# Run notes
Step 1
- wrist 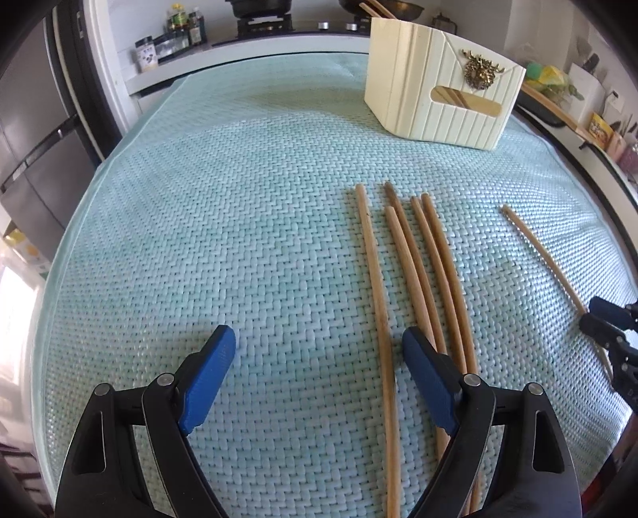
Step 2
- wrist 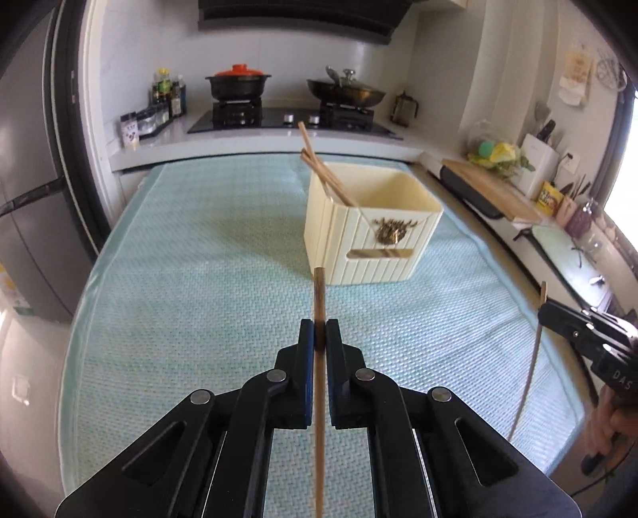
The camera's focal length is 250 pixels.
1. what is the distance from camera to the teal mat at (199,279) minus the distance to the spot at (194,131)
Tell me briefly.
Approximately -30.3 centimetres.
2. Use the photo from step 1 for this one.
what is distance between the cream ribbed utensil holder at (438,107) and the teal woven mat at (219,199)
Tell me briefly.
Looks like 21.6 centimetres.
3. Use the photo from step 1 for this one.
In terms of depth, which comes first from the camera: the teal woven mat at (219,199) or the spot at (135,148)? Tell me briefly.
The teal woven mat at (219,199) is the nearer one.
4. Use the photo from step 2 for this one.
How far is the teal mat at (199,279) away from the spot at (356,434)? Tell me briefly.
I get 27.0 centimetres.
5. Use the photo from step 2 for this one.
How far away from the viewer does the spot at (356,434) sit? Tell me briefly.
Close to 19.7 centimetres.
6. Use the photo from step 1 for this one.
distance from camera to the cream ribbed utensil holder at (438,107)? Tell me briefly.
Looks like 18.1 centimetres.
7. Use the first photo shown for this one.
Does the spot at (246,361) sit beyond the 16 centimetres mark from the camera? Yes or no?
no
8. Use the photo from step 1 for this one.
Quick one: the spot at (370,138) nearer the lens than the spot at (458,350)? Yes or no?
no
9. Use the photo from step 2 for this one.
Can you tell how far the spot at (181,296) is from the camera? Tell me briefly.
28.7 centimetres.
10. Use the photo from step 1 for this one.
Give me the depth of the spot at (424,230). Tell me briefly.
It's roughly 15.0 centimetres from the lens.
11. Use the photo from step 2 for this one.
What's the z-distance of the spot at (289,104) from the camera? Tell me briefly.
It's about 100.4 centimetres away.
